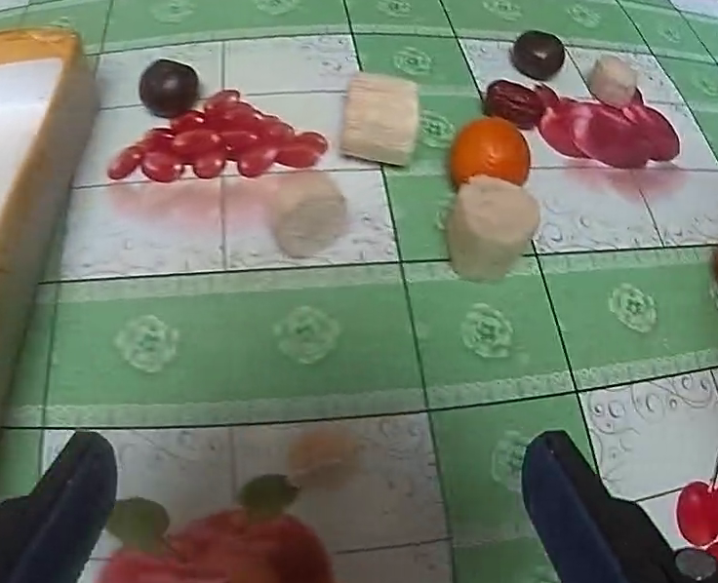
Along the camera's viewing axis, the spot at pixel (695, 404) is 213 mm out.
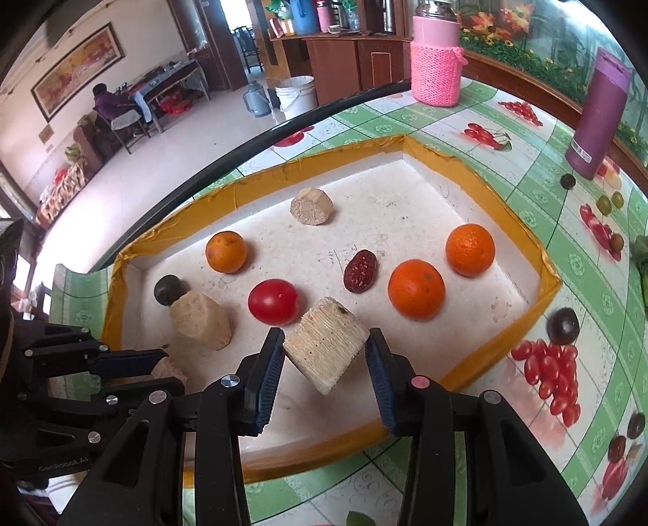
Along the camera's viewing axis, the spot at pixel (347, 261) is 176 mm out.
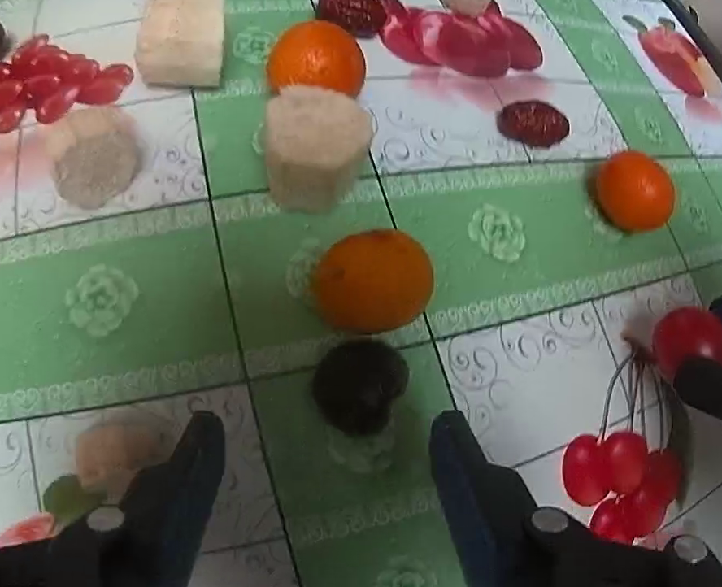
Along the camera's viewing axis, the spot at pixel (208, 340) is 139 mm out.
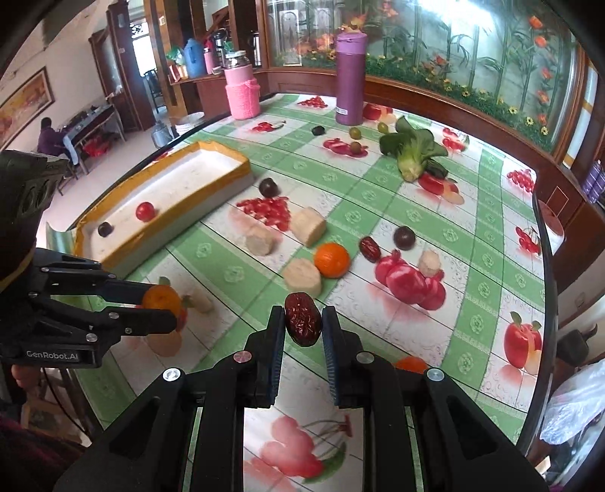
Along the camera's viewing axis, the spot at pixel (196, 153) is 404 mm out.
